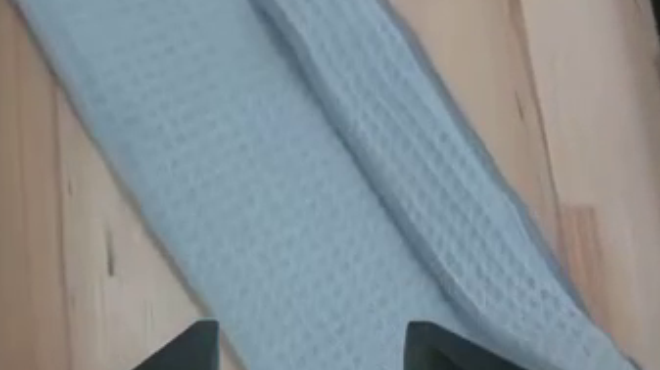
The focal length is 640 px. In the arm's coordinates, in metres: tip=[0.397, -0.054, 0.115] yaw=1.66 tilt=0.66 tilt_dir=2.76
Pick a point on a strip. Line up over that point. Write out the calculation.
Strip: at (271, 173)
Going straight down, the gripper lands at: (164, 358)
Gap right in the picture ≈ 0.042 m
Gap up in the picture ≈ 0.074 m
Picture right, in the arm's axes = (cos(yaw), sin(yaw)) = (cos(1.66), sin(1.66)) = (-0.089, 0.996)
Picture up, in the arm's axes = (-sin(yaw), cos(yaw)) = (-0.996, -0.089)
Move = gap right * picture right + gap up * picture up = 0.042 * (-0.089, 0.996) + 0.074 * (-0.996, -0.089) = (-0.077, 0.035) m
Goal = tip + move = (0.397, -0.054) + (-0.077, 0.035) = (0.320, -0.019) m
Distance to move = sqrt((-0.077)^2 + 0.035^2) = 0.085 m
Already lined up (within 0.02 m)? 0.085 >= 0.02, so no
